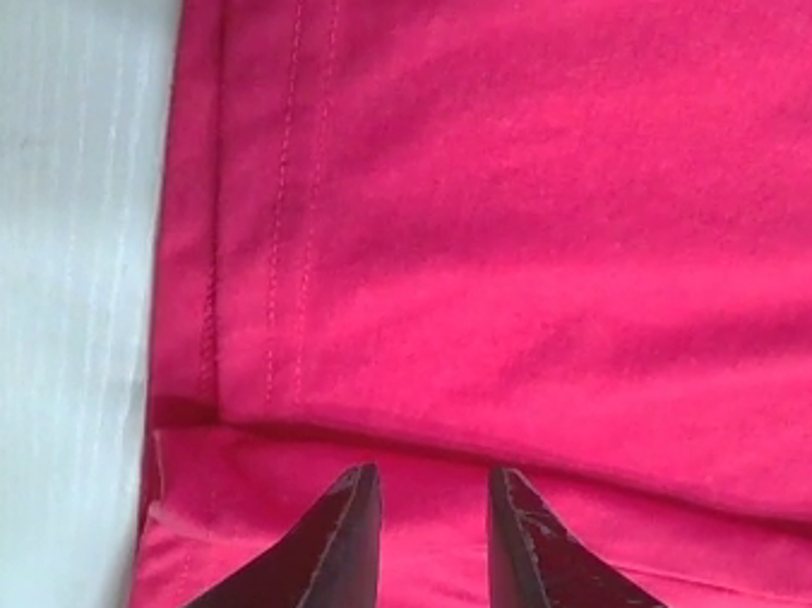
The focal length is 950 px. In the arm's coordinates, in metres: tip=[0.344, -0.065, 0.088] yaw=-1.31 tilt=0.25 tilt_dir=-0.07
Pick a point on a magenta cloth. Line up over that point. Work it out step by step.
Magenta cloth: pixel (657, 150)
Where the gripper would land: (406, 260)
Error right in the image ≈ 0.051 m
Error up in the image ≈ 0.026 m
Image right, in the arm's axes = (cos(yaw), sin(yaw)) = (cos(-1.31), sin(-1.31)) = (0.258, -0.966)
Image up, in the arm's axes = (-sin(yaw), cos(yaw)) = (0.966, 0.258)
Move = error right · image right + error up · image up = 0.051 · (0.258, -0.966) + 0.026 · (0.966, 0.258) = (0.038, -0.043) m
New position = tip + move = (0.344, -0.065) + (0.038, -0.043) = (0.382, -0.108) m
Distance to move = √(0.038² + (-0.043)²) = 0.057 m
Lined up to begin with (within 0.02 m)? 0.057 ≥ 0.02, so no
